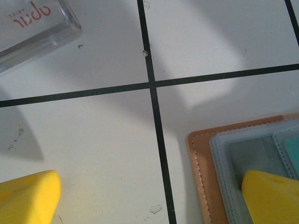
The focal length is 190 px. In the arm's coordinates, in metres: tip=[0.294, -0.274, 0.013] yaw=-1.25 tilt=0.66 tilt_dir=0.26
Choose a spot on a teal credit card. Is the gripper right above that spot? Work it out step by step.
Teal credit card: at (292, 154)
Where the gripper would land: (150, 177)
Offset right in the picture ~ 0.076 m
Offset up in the picture ~ 0.013 m
Picture right, in the arm's axes = (cos(yaw), sin(yaw)) = (cos(-1.25), sin(-1.25)) = (0.315, -0.949)
Picture up, in the arm's axes = (-sin(yaw), cos(yaw)) = (0.949, 0.315)
Move = offset right * picture right + offset up * picture up = 0.076 * (0.315, -0.949) + 0.013 * (0.949, 0.315) = (0.036, -0.068) m
Target = tip + move = (0.294, -0.274) + (0.036, -0.068) = (0.330, -0.342) m
Distance to move = sqrt(0.036**2 + (-0.068)**2) = 0.077 m
Lined up (within 0.02 m)? 0.077 >= 0.02, so no
